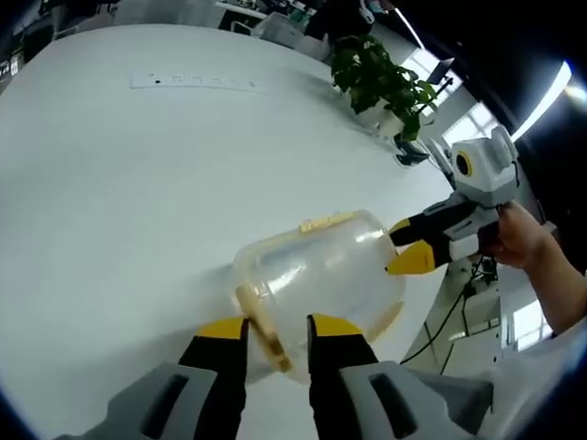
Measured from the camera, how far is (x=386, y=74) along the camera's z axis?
1.436ft

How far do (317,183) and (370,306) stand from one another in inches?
8.31

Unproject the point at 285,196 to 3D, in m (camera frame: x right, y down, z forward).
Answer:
(-0.010, -0.031, 0.275)

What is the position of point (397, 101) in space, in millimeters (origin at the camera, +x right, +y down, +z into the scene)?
(314, -354, 500)

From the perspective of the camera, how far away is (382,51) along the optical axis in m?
0.433

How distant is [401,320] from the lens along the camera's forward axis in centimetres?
28.2

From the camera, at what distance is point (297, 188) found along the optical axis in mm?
294

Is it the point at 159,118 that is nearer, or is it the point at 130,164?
the point at 130,164

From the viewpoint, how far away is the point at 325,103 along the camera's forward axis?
54.0cm

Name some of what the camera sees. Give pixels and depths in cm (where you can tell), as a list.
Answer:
- white strip (194, 80): 30.2 cm
- potted plant (380, 75): 44.3 cm
- white table (105, 186)
- clear plastic food container (318, 275)
- yellow latch (265, 326): 11.6 cm

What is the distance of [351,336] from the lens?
0.272 ft

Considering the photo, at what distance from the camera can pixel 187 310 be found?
15.1cm

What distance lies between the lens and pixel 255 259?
0.444 feet

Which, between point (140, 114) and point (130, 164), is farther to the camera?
point (140, 114)

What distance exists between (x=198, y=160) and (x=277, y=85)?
354mm

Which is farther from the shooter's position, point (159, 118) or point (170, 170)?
point (159, 118)

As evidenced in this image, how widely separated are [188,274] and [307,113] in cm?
42.0

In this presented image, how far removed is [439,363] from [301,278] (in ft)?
7.592
